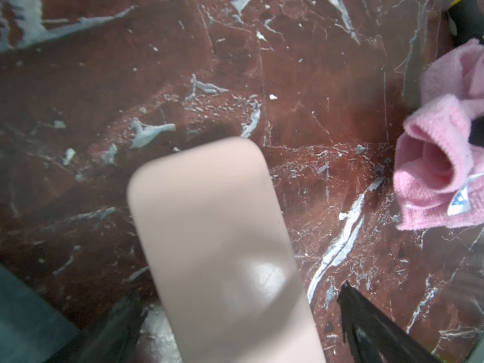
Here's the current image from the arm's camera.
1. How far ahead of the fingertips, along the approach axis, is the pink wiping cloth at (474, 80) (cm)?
roughly 9.1 cm
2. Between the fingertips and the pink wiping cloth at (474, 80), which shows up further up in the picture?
the pink wiping cloth at (474, 80)
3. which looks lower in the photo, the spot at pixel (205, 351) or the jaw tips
the spot at pixel (205, 351)
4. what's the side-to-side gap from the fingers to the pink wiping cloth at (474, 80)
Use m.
right by 0.160 m
